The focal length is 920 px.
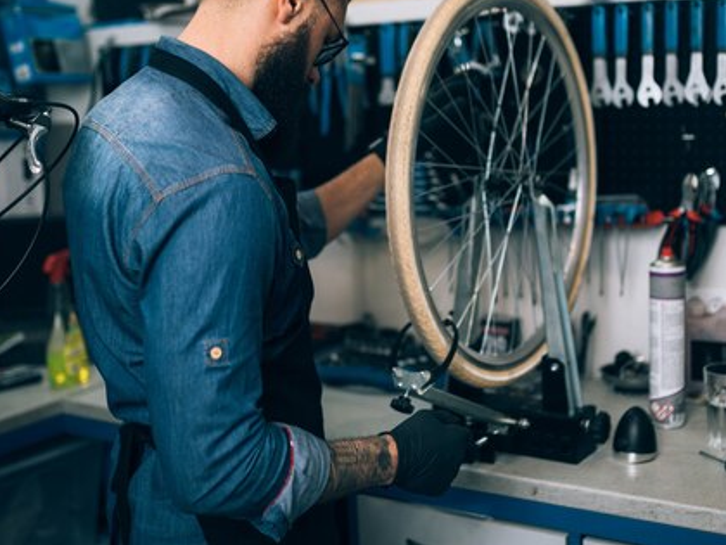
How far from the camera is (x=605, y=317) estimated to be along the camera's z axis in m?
2.18

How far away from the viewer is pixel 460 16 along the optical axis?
148cm

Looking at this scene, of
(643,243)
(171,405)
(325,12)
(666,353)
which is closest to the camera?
(171,405)

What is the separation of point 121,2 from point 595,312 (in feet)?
6.06

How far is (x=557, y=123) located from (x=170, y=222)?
4.03 ft

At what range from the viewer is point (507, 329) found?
7.15 feet

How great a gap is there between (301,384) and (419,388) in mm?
190

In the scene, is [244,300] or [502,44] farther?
[502,44]

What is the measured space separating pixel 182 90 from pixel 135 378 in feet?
1.27

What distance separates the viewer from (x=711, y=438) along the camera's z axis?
1679mm

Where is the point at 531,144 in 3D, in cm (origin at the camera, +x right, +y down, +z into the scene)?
(37, -28, 202)

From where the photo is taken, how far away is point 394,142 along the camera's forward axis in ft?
4.53

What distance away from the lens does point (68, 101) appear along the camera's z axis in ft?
9.75

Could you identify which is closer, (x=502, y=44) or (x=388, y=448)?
(x=388, y=448)

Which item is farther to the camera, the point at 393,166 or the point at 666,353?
the point at 666,353

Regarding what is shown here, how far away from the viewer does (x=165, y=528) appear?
4.29 ft

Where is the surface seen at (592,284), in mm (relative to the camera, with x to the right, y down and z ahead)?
(550, 29, 2185)

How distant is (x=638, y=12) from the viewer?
2.03 meters

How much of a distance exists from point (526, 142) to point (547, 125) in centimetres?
20

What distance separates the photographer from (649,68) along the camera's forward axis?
2.01 meters

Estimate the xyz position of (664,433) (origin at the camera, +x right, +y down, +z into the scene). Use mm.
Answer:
(582, 310, 1752)

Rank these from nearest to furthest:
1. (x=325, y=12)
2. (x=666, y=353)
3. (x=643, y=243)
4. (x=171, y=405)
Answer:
(x=171, y=405) < (x=325, y=12) < (x=666, y=353) < (x=643, y=243)

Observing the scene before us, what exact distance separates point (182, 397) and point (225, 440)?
7 centimetres
